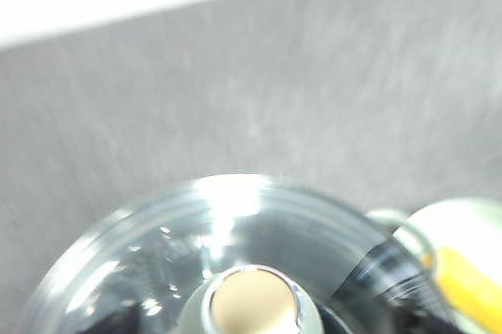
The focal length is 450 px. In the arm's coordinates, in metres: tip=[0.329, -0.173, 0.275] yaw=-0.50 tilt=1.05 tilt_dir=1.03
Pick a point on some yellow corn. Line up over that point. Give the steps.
Yellow corn: at (478, 297)
Spot straight below the gripper: below the picture
Offset right in the picture ≈ 0.200 m
Offset up in the picture ≈ 0.143 m
Picture right, in the arm's axes = (cos(yaw), sin(yaw)) = (cos(-0.50), sin(-0.50)) = (0.878, -0.479)
Picture up, in the arm's axes = (-sin(yaw), cos(yaw)) = (0.479, 0.878)
Move = offset right × picture right + offset up × picture up = 0.200 × (0.878, -0.479) + 0.143 × (0.479, 0.878) = (0.244, 0.030) m
Target = tip + move = (0.329, -0.173) + (0.244, 0.030) = (0.573, -0.143) m
Distance to move = √(0.244² + 0.030²) = 0.246 m
Lined up to begin with (within 0.02 m)? 0.246 ≥ 0.02, so no
